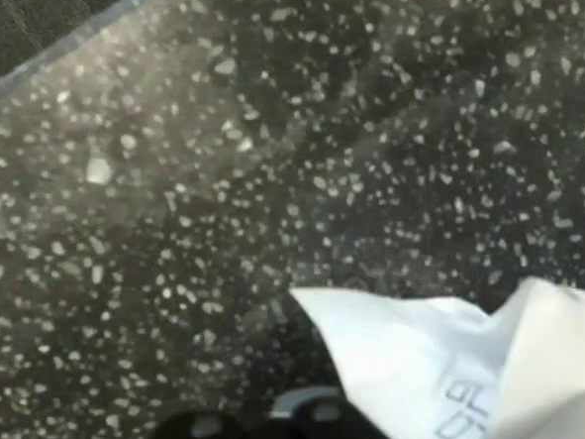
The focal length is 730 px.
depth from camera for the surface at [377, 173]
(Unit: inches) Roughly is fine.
6 inches
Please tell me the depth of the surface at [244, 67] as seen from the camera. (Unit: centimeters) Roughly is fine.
15 centimeters
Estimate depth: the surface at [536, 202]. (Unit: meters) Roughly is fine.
0.15 meters
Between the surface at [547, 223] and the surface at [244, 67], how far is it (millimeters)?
72 millimeters
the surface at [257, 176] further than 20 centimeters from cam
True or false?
False
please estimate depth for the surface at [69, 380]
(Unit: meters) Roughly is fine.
0.17 meters
